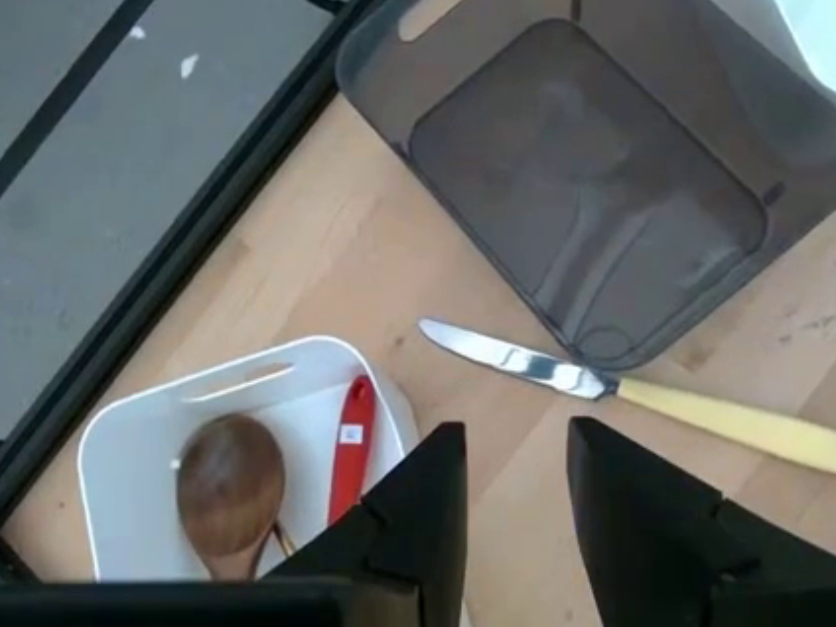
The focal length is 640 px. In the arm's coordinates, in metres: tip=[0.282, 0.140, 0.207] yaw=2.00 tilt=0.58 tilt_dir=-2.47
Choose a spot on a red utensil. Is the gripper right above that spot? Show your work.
Red utensil: pixel (355, 428)
Where the gripper would land: (539, 458)
Error right in the picture ≈ -0.083 m
Error up in the picture ≈ 0.014 m
Picture right, in the arm's axes = (cos(yaw), sin(yaw)) = (cos(2.00), sin(2.00)) = (-0.416, 0.909)
Picture up, in the arm's axes = (-sin(yaw), cos(yaw)) = (-0.909, -0.416)
Move = error right * picture right + error up * picture up = -0.083 * (-0.416, 0.909) + 0.014 * (-0.909, -0.416) = (0.022, -0.081) m
New position = tip + move = (0.282, 0.140) + (0.022, -0.081) = (0.304, 0.059) m
Length of the move = sqrt(0.022^2 + (-0.081)^2) = 0.084 m
Lined up (within 0.02 m)? 0.084 >= 0.02, so no
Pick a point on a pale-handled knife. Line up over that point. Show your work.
Pale-handled knife: pixel (789, 438)
Where the gripper would land: (539, 458)
Error right in the picture ≈ 0.112 m
Error up in the picture ≈ 0.008 m
Picture right, in the arm's axes = (cos(yaw), sin(yaw)) = (cos(2.00), sin(2.00)) = (-0.416, 0.909)
Picture up, in the arm's axes = (-sin(yaw), cos(yaw)) = (-0.909, -0.416)
Move = error right * picture right + error up * picture up = 0.112 * (-0.416, 0.909) + 0.008 * (-0.909, -0.416) = (-0.054, 0.098) m
New position = tip + move = (0.282, 0.140) + (-0.054, 0.098) = (0.228, 0.238) m
Length of the move = sqrt((-0.054)^2 + 0.098^2) = 0.112 m
Lined up to begin with (within 0.02 m)? 0.112 >= 0.02, so no
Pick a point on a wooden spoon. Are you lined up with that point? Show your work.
Wooden spoon: pixel (229, 491)
Where the gripper would land: (539, 458)
Error right in the picture ≈ -0.149 m
Error up in the picture ≈ -0.015 m
Picture right, in the arm's axes = (cos(yaw), sin(yaw)) = (cos(2.00), sin(2.00)) = (-0.416, 0.909)
Picture up, in the arm's axes = (-sin(yaw), cos(yaw)) = (-0.909, -0.416)
Move = error right * picture right + error up * picture up = -0.149 * (-0.416, 0.909) + (-0.015) * (-0.909, -0.416) = (0.076, -0.129) m
New position = tip + move = (0.282, 0.140) + (0.076, -0.129) = (0.358, 0.011) m
Length of the move = sqrt(0.076^2 + (-0.129)^2) = 0.150 m
Lined up (within 0.02 m)? 0.150 >= 0.02, so no
